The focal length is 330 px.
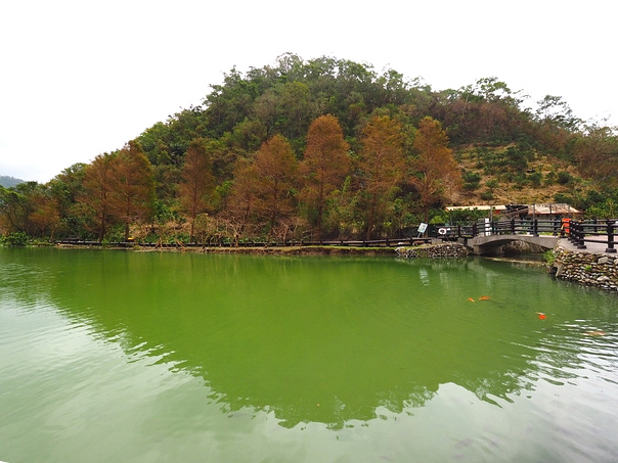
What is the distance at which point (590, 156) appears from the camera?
124 feet

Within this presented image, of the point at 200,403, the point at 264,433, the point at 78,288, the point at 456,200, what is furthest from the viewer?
the point at 456,200

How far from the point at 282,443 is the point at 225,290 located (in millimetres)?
7524

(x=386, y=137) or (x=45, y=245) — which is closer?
(x=386, y=137)

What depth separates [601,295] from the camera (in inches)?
324

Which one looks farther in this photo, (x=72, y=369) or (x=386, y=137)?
(x=386, y=137)

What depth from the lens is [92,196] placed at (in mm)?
33867

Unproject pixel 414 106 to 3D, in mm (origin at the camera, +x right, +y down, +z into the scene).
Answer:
(15150, -17819, 45891)

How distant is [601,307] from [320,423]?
304 inches

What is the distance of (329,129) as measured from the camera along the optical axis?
24628mm

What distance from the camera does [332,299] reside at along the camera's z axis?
8702mm

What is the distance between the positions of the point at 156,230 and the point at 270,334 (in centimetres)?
2854

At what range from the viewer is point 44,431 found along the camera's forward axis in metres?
3.25

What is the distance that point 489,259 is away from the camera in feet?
59.0

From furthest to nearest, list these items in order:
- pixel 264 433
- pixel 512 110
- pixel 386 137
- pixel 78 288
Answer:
pixel 512 110
pixel 386 137
pixel 78 288
pixel 264 433

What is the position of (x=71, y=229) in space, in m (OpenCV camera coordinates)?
(-26.09, -0.23, 36.70)

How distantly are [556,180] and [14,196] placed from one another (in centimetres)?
6019

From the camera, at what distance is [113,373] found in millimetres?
4520

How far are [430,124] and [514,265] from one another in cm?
1622

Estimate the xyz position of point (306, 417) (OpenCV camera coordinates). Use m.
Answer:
(-0.02, 1.91, 3.35)

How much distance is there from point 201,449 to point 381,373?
2365 mm

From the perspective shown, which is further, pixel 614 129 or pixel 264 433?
pixel 614 129

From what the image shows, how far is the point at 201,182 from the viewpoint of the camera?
3004cm
